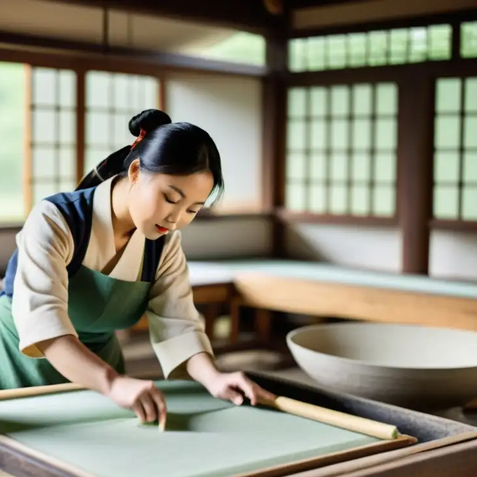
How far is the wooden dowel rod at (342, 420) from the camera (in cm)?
170.9
